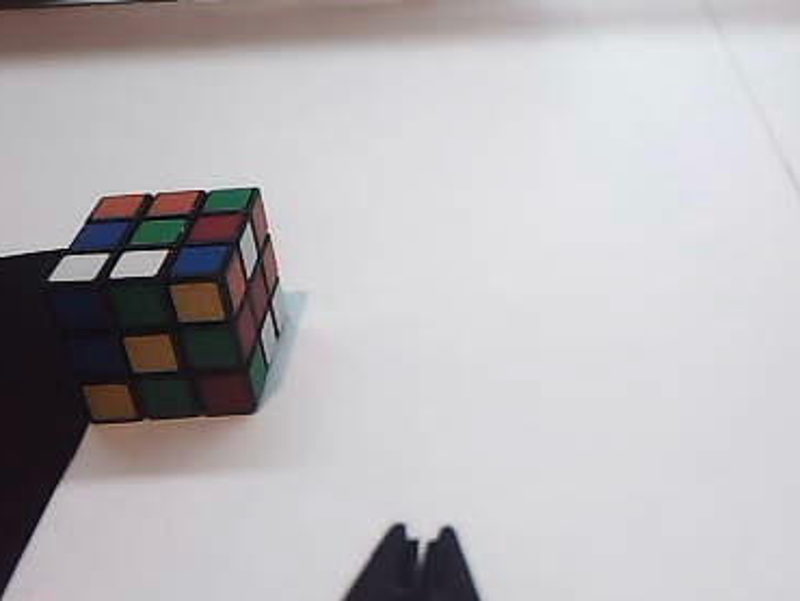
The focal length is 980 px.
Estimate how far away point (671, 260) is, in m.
0.401
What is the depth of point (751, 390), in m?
0.332
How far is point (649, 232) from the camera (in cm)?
41.9
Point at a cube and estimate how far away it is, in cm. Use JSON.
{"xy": [163, 288], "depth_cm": 30.8}
